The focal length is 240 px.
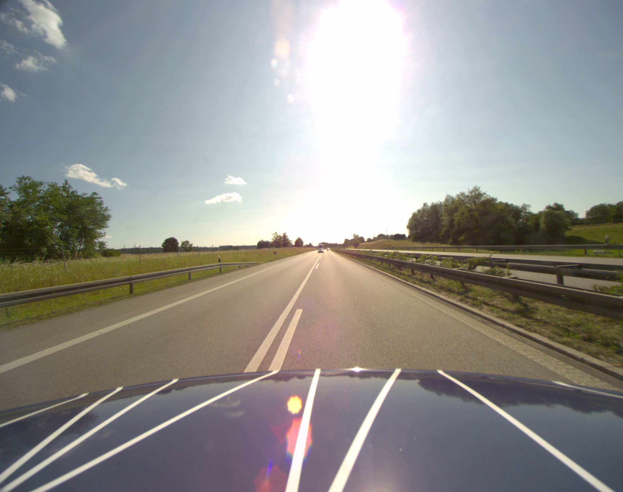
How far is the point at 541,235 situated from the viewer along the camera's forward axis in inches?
3055

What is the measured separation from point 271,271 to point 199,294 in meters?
9.01

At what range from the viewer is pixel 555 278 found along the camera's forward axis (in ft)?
15.9

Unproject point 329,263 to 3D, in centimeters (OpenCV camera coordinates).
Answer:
(192, 180, 2393)

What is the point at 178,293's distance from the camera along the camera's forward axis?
10.0 meters

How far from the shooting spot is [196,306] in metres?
7.51

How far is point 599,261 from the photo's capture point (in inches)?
500

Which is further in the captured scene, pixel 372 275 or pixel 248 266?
pixel 248 266

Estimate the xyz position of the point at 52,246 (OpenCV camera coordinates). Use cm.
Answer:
(-3398, 7, 3228)

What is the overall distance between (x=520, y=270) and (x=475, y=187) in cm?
7397

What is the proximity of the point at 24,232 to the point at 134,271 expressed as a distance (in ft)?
91.5

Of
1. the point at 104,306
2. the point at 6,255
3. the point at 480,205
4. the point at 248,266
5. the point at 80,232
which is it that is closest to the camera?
the point at 104,306

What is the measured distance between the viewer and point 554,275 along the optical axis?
5172mm

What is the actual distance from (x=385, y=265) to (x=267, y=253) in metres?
38.5

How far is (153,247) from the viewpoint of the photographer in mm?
19846

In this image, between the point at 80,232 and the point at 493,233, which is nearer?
the point at 80,232

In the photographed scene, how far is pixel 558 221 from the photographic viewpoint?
244 feet

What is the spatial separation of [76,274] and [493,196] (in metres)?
84.7

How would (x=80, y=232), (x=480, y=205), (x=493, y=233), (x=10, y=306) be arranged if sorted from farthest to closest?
(x=480, y=205) > (x=493, y=233) > (x=80, y=232) > (x=10, y=306)

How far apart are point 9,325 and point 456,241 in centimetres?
7791

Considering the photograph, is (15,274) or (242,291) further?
(15,274)

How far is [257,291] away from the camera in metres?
9.52

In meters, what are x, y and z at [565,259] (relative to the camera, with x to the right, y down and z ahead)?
(16.85, 0.89, 15.17)
